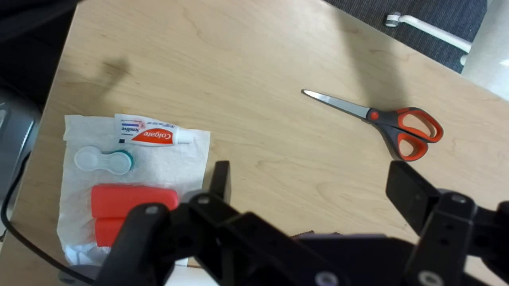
Work out how far the toothpaste tube is from the camera's viewpoint. Answer in centimeters. Number only.
=> 37.2
6.6 centimeters wide hole, the toothpaste tube pass or not
=> Yes
Whats the length of the toothpaste tube
Answer in centimeters. Number only.
=> 9.6
